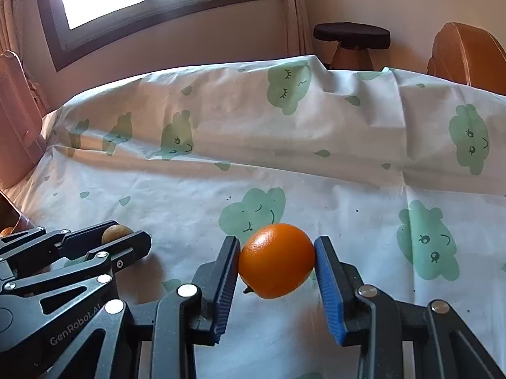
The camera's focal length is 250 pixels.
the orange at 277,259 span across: 3.6 centimeters
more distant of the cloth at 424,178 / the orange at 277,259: The cloth
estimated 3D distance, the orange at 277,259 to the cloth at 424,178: 14.8 centimeters
